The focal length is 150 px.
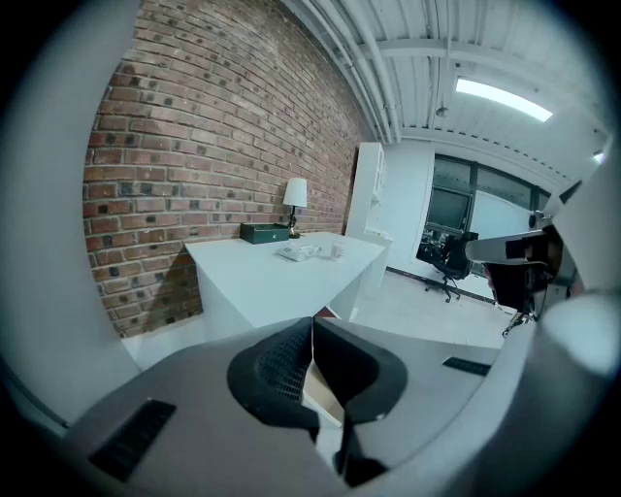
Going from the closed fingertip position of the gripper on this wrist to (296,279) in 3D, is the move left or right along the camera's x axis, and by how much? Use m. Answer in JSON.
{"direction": "left", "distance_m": 0.055}

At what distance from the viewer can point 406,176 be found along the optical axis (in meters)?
2.51

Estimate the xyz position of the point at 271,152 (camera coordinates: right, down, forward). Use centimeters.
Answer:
(-24.6, -56.5, 79.7)

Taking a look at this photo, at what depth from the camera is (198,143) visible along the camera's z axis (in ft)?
1.53

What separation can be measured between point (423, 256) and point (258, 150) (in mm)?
3409

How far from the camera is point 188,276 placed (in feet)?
1.92

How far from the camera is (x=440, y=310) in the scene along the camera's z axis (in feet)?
5.14

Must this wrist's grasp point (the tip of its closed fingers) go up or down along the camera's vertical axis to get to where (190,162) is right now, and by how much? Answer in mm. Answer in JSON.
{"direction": "up", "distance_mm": 407}

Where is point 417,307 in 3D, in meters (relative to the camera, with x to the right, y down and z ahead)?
(1.428, 0.838, 1.642)

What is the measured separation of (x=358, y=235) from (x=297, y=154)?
1310 mm

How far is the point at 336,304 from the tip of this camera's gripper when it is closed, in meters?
1.15

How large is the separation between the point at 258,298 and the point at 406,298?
7.294 feet

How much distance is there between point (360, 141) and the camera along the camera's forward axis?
1.87 metres

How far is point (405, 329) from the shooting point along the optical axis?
48.80 inches

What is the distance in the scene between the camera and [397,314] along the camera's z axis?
1.47 meters

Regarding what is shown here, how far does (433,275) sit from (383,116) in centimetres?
301.7

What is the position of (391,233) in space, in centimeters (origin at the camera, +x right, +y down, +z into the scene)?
(164.4, -24.0, 280.1)

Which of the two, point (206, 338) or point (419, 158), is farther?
point (419, 158)

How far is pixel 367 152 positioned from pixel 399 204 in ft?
4.80

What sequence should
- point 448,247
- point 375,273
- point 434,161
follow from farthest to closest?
point 448,247 > point 434,161 > point 375,273

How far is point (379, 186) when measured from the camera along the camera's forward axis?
2.04 m

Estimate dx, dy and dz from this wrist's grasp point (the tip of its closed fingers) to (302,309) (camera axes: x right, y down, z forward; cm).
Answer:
(-2.9, 9.0, 20.2)

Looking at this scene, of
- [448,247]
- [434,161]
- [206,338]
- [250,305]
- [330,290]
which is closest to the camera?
[250,305]

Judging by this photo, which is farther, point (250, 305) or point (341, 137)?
point (341, 137)

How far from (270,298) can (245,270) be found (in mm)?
168

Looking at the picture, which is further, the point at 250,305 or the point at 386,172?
the point at 386,172

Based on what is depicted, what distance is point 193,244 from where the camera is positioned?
1.857 ft
